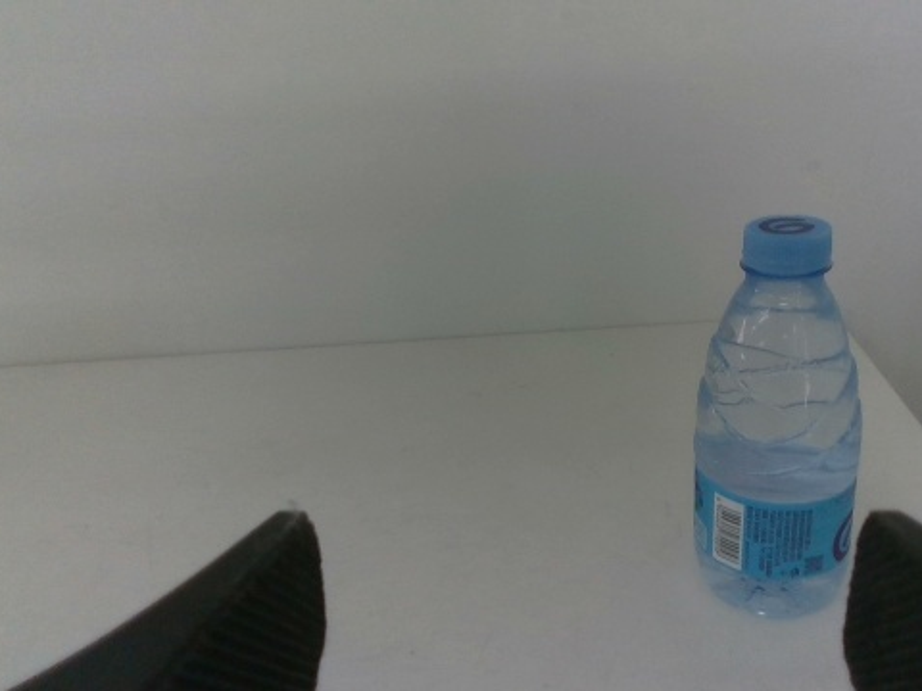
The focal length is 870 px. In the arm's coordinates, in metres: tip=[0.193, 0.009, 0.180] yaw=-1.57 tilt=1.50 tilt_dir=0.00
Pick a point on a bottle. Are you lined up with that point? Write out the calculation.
Bottle: pixel (776, 438)
Going straight down, the gripper lands: below the picture
Error right in the picture ≈ 0.081 m
Error up in the picture ≈ 0.196 m
Picture right, in the arm's axes = (cos(yaw), sin(yaw)) = (cos(-1.57), sin(-1.57)) = (0.001, -1.000)
Picture up, in the arm's axes = (-sin(yaw), cos(yaw)) = (1.000, 0.001)
Move = error right × picture right + error up × picture up = 0.081 × (0.001, -1.000) + 0.196 × (1.000, 0.001) = (0.196, -0.081) m
New position = tip + move = (0.193, 0.009) + (0.196, -0.081) = (0.389, -0.072) m
Distance to move = √(0.196² + (-0.081)²) = 0.212 m
Lined up (within 0.02 m)? 0.212 ≥ 0.02, so no
